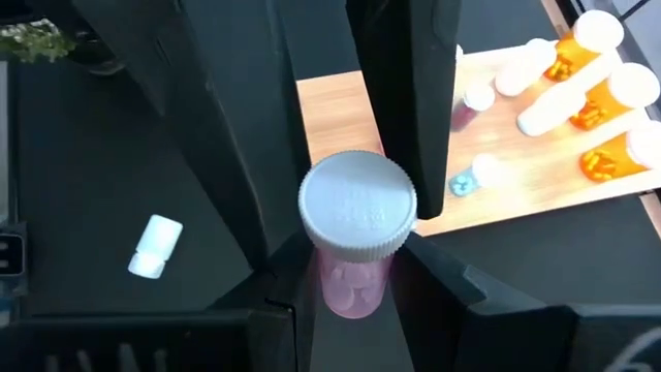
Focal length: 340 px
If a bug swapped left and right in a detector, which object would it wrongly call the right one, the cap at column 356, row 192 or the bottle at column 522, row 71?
The cap
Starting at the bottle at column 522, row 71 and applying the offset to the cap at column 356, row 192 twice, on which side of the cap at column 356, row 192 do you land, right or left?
Left
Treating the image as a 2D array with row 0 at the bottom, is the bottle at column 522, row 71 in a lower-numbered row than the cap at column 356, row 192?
No
